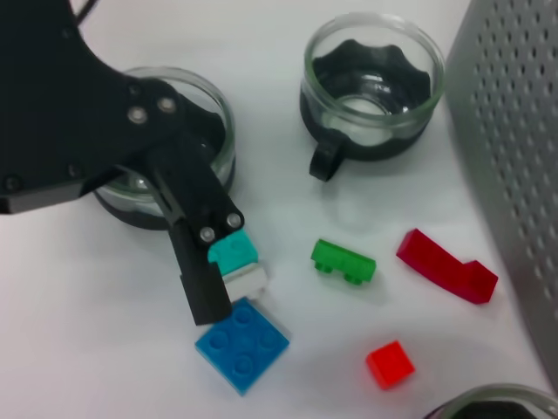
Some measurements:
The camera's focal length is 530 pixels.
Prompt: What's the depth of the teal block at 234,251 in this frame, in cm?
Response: 26.2

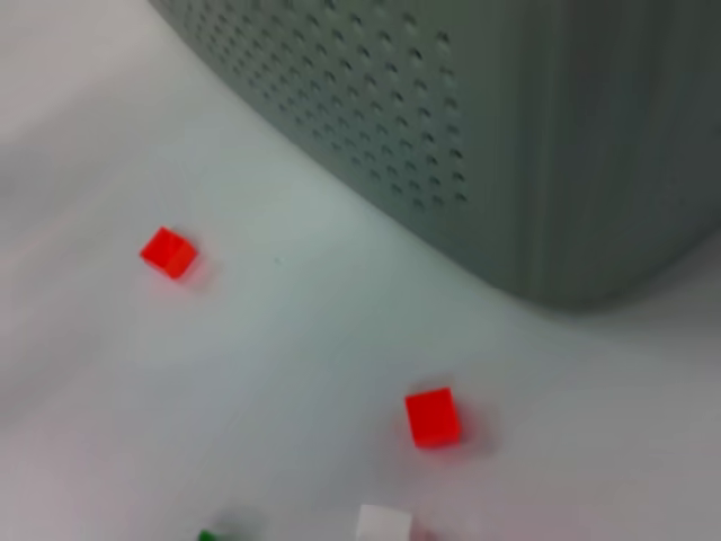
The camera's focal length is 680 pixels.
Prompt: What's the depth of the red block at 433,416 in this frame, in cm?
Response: 22.7

